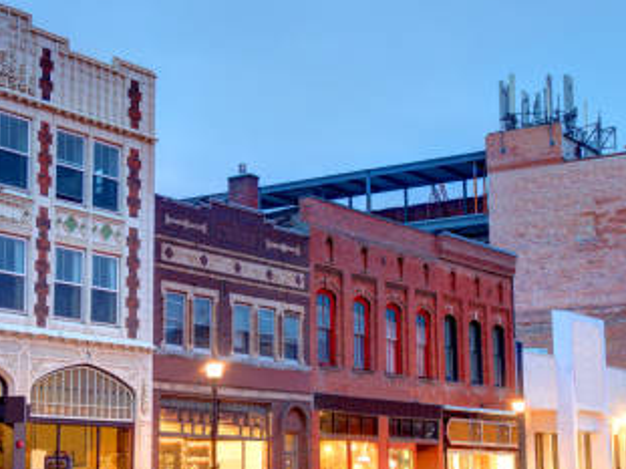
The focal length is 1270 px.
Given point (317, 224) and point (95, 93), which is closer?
point (95, 93)

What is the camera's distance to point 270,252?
134 ft

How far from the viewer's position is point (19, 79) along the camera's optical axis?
1281 inches

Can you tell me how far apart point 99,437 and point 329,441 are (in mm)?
10839

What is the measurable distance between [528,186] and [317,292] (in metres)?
32.0

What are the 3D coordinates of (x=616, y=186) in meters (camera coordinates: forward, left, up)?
(70.13, -16.23, 2.59)

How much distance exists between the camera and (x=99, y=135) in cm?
3492

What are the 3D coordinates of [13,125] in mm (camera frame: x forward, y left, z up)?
(32463, 7747, 2817)

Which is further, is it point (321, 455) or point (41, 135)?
point (321, 455)

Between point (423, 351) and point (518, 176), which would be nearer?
point (423, 351)

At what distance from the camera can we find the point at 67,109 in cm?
3379

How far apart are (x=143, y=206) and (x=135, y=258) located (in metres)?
1.55

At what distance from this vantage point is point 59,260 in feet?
110

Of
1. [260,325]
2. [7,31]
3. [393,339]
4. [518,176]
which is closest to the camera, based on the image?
[7,31]

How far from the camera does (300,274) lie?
1665 inches

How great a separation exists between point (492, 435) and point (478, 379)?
2.31 meters

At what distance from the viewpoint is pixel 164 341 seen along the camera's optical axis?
36.4 m

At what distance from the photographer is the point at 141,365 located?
35245mm

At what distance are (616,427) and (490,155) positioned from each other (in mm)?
18560

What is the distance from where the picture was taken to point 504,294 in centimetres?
5480

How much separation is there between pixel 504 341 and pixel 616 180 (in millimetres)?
19396

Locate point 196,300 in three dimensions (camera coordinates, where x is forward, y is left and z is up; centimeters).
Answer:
(3781, 347, -198)

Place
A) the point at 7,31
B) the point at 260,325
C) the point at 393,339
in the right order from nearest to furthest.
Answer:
the point at 7,31
the point at 260,325
the point at 393,339
